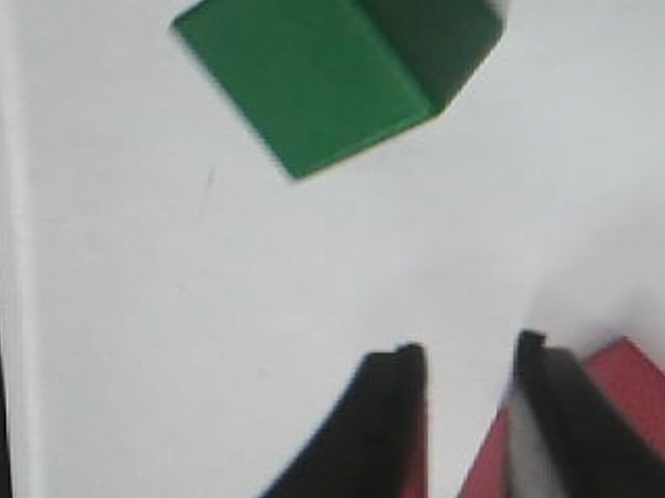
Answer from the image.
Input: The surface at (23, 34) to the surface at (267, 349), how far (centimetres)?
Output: 13.3 centimetres
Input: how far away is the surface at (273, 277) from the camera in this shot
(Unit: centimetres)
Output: 34.9 centimetres
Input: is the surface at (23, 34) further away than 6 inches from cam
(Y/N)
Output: Y
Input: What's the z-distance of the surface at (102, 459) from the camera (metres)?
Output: 0.462 metres
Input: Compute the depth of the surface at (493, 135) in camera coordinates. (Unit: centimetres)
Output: 27.6 centimetres
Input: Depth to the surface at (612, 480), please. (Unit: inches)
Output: 3.4 inches
